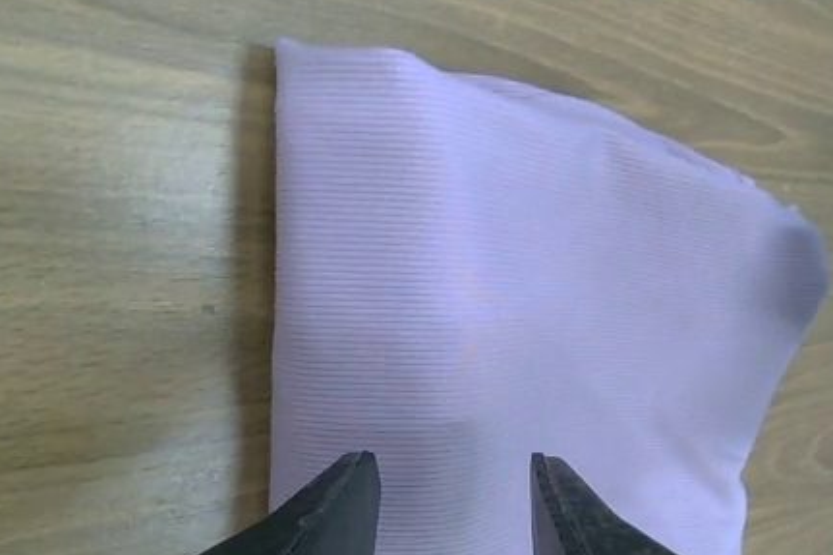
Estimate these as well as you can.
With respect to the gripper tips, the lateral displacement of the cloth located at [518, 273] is 0.015 metres right.
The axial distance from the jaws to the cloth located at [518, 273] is 0.065 metres.
